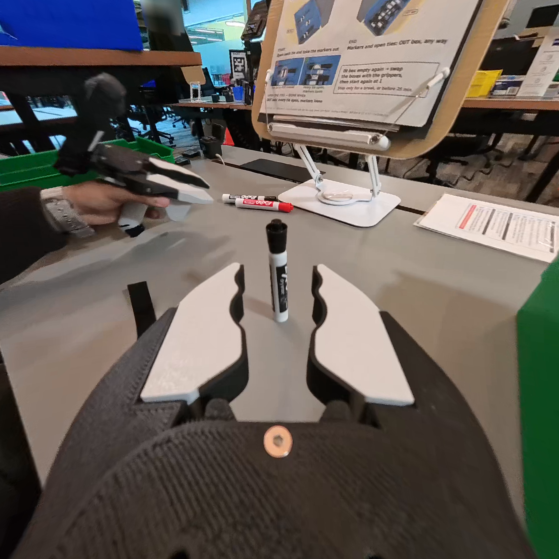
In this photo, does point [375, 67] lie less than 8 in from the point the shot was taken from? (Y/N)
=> N
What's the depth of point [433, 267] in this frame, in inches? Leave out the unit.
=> 12.9
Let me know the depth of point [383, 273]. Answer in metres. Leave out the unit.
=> 0.323
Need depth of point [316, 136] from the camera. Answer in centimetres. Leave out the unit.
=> 36.2
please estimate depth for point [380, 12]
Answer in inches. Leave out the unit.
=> 11.8
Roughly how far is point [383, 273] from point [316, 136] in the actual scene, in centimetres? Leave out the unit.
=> 23.3
